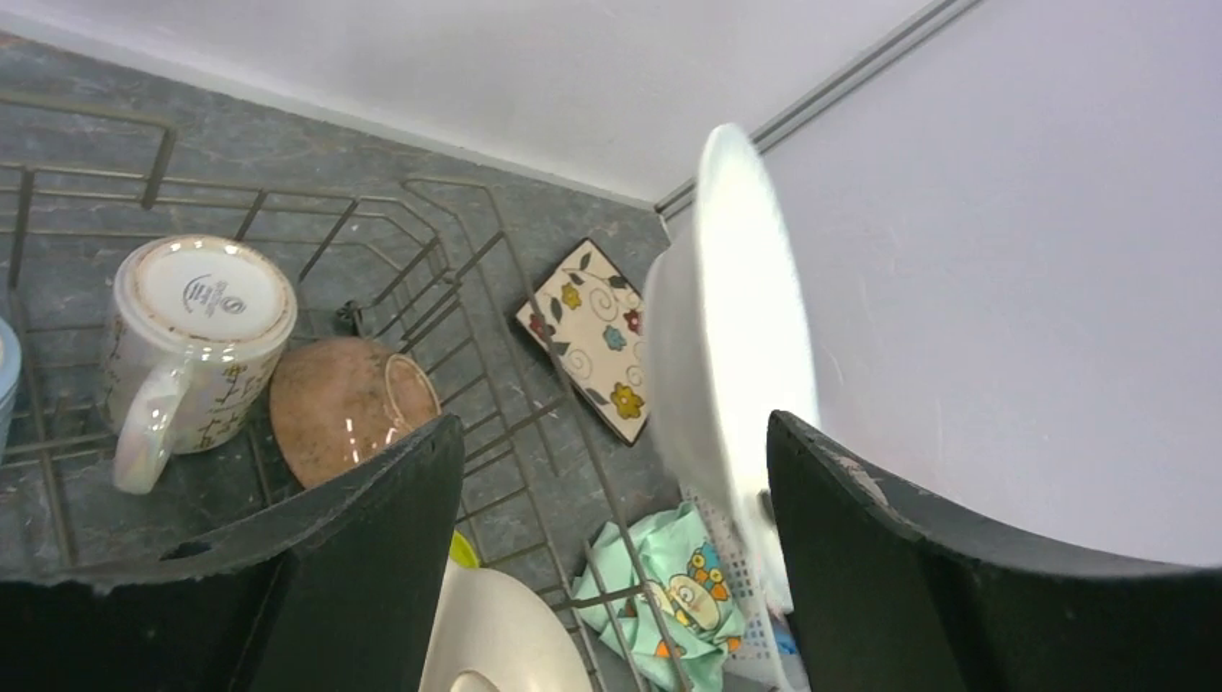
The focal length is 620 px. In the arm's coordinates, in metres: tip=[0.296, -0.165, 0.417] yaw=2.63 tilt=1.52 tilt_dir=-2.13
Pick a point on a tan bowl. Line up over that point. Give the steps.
Tan bowl: at (353, 397)
Going straight down, the gripper lands at: (189, 649)
Gap right in the image ≈ 0.016 m
Gap up in the image ≈ 0.131 m
Image right, in the arm's axes = (cos(yaw), sin(yaw)) = (cos(2.63), sin(2.63)) = (-0.872, 0.490)
Image up, in the arm's axes = (-sin(yaw), cos(yaw)) = (-0.490, -0.872)
Move = gap right × image right + gap up × image up = 0.016 × (-0.872, 0.490) + 0.131 × (-0.490, -0.872) = (-0.078, -0.106) m
Target = tip + move = (0.296, -0.165) + (-0.078, -0.106) = (0.218, -0.271) m
Length of the move = √((-0.078)² + (-0.106)²) = 0.132 m
Lined up already (within 0.02 m)? 0.132 ≥ 0.02, so no
